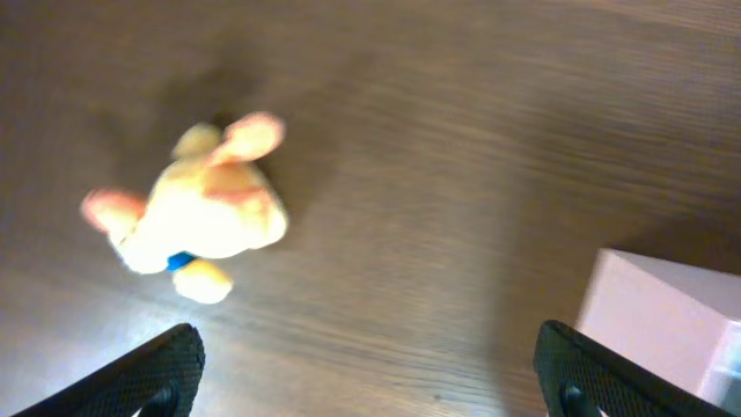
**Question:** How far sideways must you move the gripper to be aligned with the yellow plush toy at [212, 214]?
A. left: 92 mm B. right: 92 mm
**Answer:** A. left: 92 mm

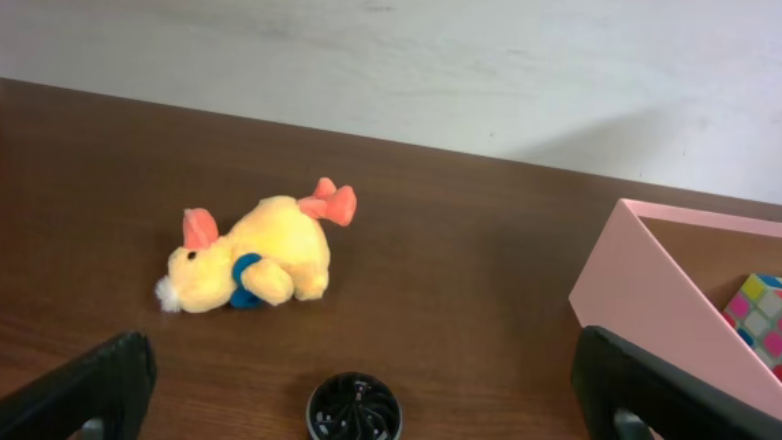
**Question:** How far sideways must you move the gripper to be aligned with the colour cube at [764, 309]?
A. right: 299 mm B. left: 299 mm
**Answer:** A. right: 299 mm

